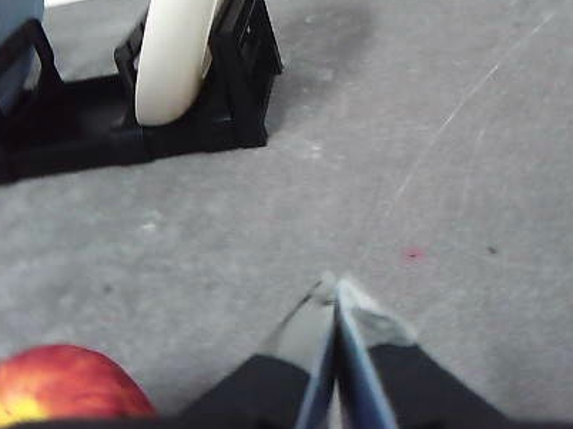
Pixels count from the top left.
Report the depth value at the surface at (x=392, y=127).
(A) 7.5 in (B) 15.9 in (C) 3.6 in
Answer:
(B) 15.9 in
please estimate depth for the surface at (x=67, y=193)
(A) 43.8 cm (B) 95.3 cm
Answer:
(A) 43.8 cm
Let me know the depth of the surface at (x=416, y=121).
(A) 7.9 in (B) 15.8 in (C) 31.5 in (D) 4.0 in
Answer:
(B) 15.8 in
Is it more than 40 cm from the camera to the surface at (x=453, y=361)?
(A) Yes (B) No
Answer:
(B) No
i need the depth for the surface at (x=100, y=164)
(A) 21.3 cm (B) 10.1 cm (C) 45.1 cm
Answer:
(C) 45.1 cm
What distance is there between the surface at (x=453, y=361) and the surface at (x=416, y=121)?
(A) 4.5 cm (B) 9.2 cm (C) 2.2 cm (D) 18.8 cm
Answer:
(D) 18.8 cm
